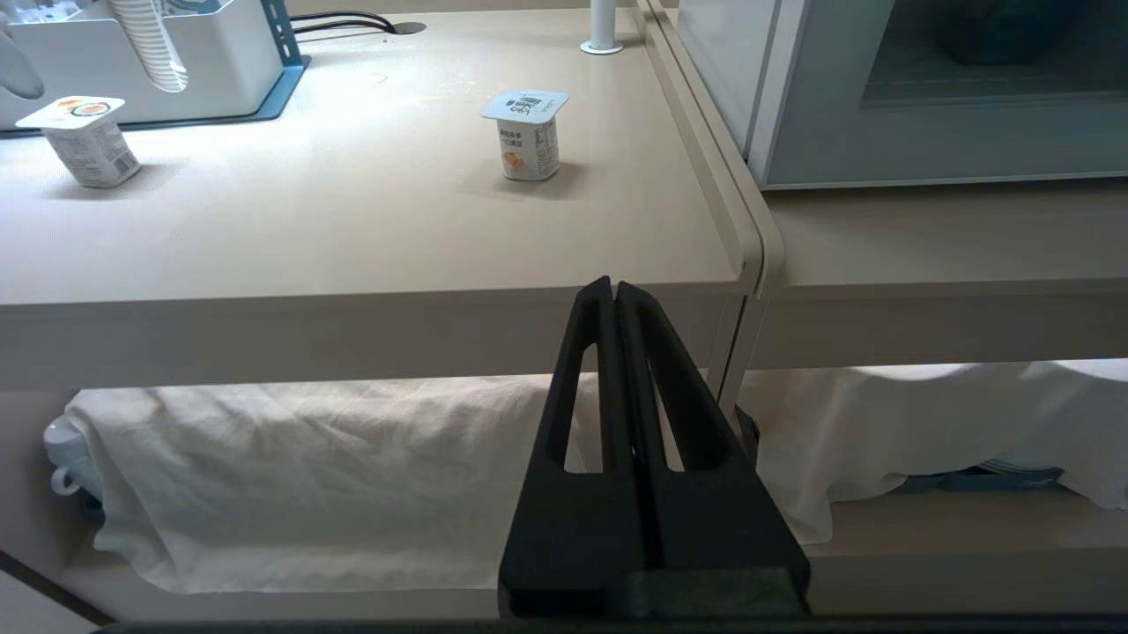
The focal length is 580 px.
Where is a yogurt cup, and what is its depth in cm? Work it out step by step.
Pixel: (523, 111)
Edge pixels: (517, 180), (526, 89)
Size in the image = √((526 - 517)² + (180 - 89)²) = 91 px
Actual size ≈ 7.7 cm
Depth = focal length × actual size / size in the image = 580 × 7.7 / 91 = 49.1 cm
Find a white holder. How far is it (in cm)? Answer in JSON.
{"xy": [80, 54], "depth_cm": 55.8}
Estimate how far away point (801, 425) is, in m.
0.757
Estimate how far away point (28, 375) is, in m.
0.461
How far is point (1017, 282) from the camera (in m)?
0.414
